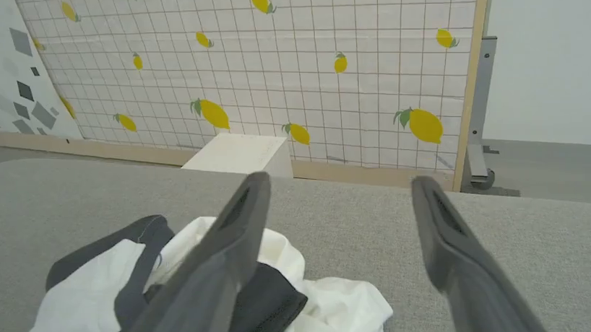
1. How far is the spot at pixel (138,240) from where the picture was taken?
0.267 m.
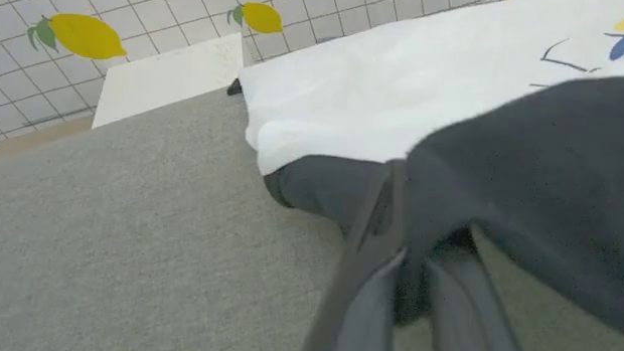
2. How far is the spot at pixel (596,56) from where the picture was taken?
0.207 m.
